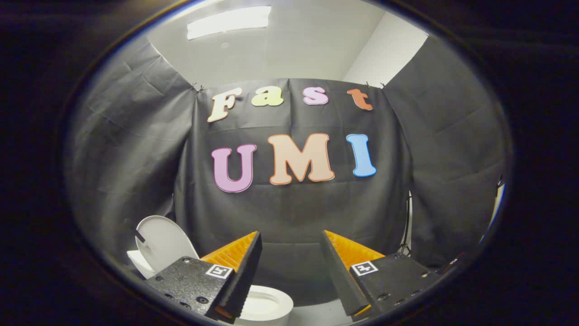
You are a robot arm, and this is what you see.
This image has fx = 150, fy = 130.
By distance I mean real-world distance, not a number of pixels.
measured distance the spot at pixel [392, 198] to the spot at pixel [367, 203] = 7.7 inches
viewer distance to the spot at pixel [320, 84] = 40.1 inches
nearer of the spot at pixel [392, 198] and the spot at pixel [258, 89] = the spot at pixel [392, 198]
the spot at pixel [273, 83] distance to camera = 41.7 inches
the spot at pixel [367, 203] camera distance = 26.6 inches
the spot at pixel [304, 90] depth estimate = 39.1 inches
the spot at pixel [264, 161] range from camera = 30.5 inches
